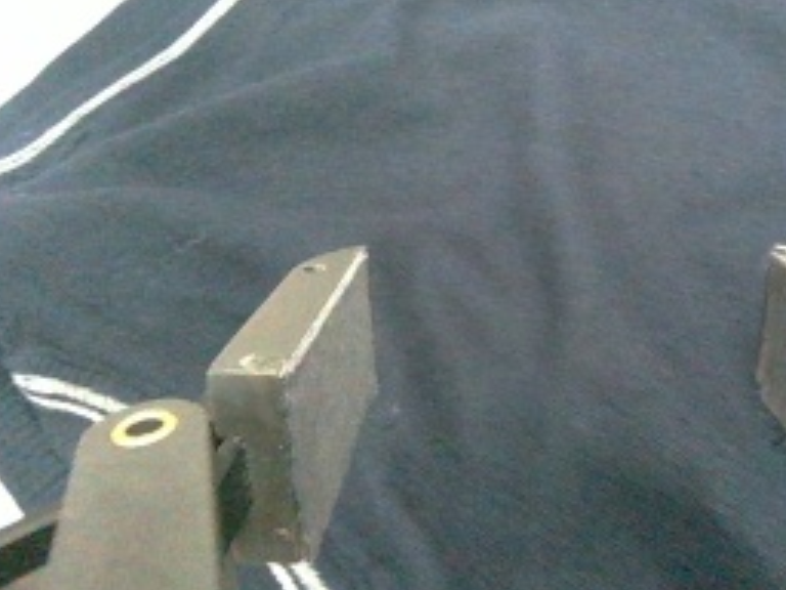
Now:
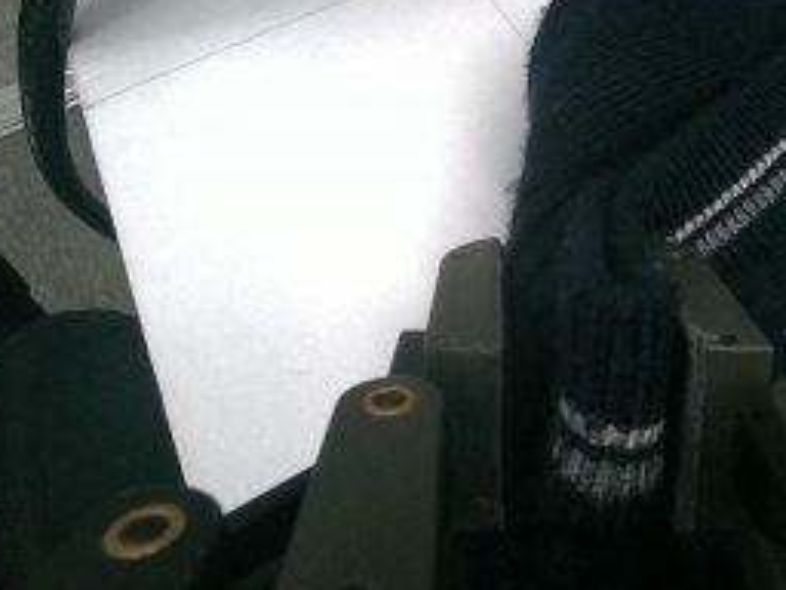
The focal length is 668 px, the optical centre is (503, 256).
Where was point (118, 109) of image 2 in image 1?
out of view
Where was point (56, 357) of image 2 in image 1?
out of view
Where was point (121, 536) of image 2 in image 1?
on the gripper
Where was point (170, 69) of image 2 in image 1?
out of view
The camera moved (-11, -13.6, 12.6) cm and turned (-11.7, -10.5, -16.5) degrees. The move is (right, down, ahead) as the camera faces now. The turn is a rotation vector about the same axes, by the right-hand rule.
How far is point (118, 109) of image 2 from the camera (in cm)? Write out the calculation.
In image 1: out of view, so can't triangulate
Depth ≈ 17.1 cm
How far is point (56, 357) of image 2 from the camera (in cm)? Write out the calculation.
In image 1: out of view, so can't triangulate
Depth ≈ 25.0 cm
